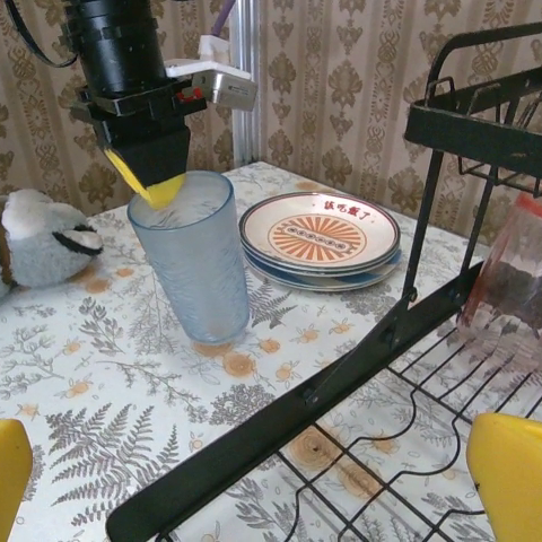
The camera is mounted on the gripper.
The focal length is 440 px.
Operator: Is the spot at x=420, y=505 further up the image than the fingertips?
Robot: no
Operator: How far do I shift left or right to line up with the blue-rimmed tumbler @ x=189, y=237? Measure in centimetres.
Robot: left by 3.9 cm
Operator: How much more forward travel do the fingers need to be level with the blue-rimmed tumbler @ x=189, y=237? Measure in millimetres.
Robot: about 229 mm
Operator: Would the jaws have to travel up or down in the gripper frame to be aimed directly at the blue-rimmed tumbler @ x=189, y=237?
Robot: down
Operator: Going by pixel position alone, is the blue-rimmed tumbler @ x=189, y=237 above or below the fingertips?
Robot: above
